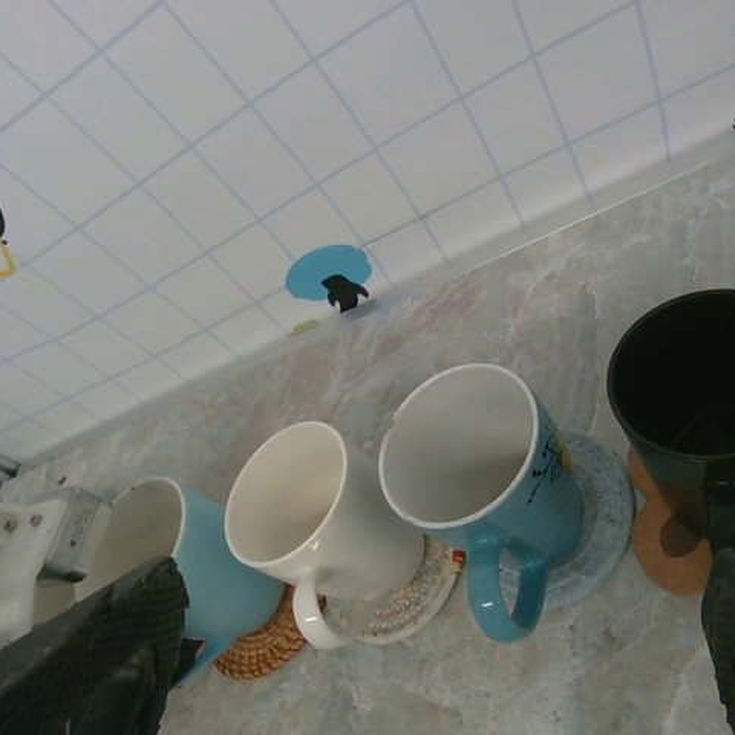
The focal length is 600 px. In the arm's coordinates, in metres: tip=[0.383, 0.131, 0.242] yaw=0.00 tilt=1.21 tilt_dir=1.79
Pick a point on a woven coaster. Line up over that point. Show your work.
Woven coaster: pixel (261, 657)
Spot straight below the gripper: below the image
Gap right in the image ≈ -0.265 m
Gap up in the image ≈ 0.069 m
Image right, in the arm's axes = (cos(yaw), sin(yaw)) = (cos(0.00), sin(0.00)) = (1.000, 0.000)
Image up, in the arm's axes = (-sin(yaw), cos(yaw)) = (0.000, 1.000)
Move = gap right * image right + gap up * image up = -0.265 * (1.000, 0.000) + 0.069 * (0.000, 1.000) = (-0.265, 0.069) m
Target = tip + move = (0.383, 0.131) + (-0.265, 0.069) = (0.118, 0.200) m
Length of the move = sqrt((-0.265)^2 + 0.069^2) = 0.274 m
Lined up already (within 0.02 m)? 0.274 >= 0.02, so no
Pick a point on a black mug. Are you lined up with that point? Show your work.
Black mug: pixel (717, 398)
Spot straight below the gripper: below the image
Gap right in the image ≈ 0.046 m
Gap up in the image ≈ 0.153 m
Image right, in the arm's axes = (cos(yaw), sin(yaw)) = (cos(0.00), sin(0.00)) = (1.000, 0.000)
Image up, in the arm's axes = (-sin(yaw), cos(yaw)) = (0.000, 1.000)
Move = gap right * image right + gap up * image up = 0.046 * (1.000, 0.000) + 0.153 * (0.000, 1.000) = (0.046, 0.153) m
Target = tip + move = (0.383, 0.131) + (0.046, 0.153) = (0.429, 0.284) m
Length of the move = sqrt(0.046^2 + 0.153^2) = 0.160 m
Lined up (within 0.02 m)? 0.160 >= 0.02, so no
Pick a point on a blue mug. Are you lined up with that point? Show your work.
Blue mug: pixel (487, 461)
Spot straight below the gripper: below the image
Gap right in the image ≈ -0.077 m
Gap up in the image ≈ 0.143 m
Image right, in the arm's axes = (cos(yaw), sin(yaw)) = (cos(0.00), sin(0.00)) = (1.000, 0.000)
Image up, in the arm's axes = (-sin(yaw), cos(yaw)) = (0.000, 1.000)
Move = gap right * image right + gap up * image up = -0.077 * (1.000, 0.000) + 0.143 * (0.000, 1.000) = (-0.077, 0.143) m
Target = tip + move = (0.383, 0.131) + (-0.077, 0.143) = (0.306, 0.274) m
Length of the move = sqrt((-0.077)^2 + 0.143^2) = 0.162 m
Lined up (within 0.02 m)? 0.162 >= 0.02, so no
